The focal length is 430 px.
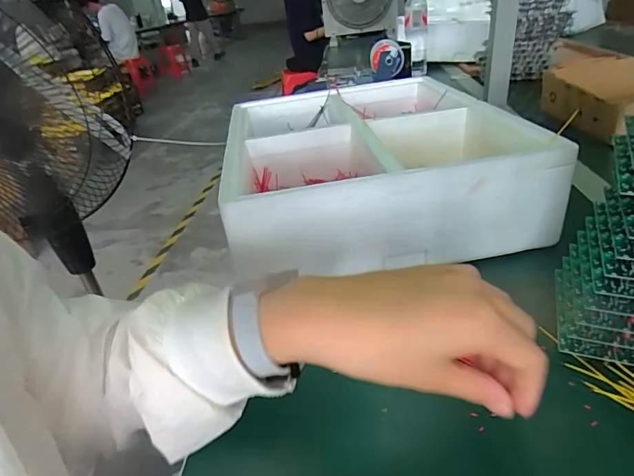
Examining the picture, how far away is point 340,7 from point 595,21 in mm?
1106

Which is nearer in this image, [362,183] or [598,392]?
[598,392]

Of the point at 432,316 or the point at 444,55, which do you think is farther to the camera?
the point at 444,55

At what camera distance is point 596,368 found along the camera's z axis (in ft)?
0.993

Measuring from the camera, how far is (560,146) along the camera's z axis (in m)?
0.384

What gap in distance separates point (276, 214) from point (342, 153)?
8.42 inches

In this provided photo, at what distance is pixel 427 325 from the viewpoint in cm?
20.0

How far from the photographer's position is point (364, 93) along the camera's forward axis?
2.330 feet

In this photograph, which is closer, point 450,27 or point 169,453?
point 169,453

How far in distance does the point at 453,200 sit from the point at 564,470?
0.711 ft

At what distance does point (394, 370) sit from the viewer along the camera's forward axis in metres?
0.209

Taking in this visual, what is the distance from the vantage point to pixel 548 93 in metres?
0.790

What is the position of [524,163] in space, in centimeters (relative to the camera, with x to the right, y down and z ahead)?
(18.4, -6.6, 37.7)

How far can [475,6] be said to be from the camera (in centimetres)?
146.3

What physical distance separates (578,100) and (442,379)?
67.5cm

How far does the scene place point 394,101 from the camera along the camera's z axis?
722 mm

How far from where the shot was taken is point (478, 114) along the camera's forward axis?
1.715 feet

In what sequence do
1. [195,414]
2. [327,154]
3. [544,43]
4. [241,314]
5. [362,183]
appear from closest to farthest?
1. [241,314]
2. [195,414]
3. [362,183]
4. [327,154]
5. [544,43]

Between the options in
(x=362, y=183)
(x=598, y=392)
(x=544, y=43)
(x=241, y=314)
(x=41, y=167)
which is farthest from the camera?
(x=544, y=43)

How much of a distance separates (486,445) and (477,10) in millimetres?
1568

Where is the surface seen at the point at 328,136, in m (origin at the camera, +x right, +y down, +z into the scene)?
(0.014, -0.129, 0.542)

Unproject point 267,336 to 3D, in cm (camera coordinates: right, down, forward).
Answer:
(-2.6, 5.1, 22.0)

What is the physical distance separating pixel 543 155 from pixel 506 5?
0.546m
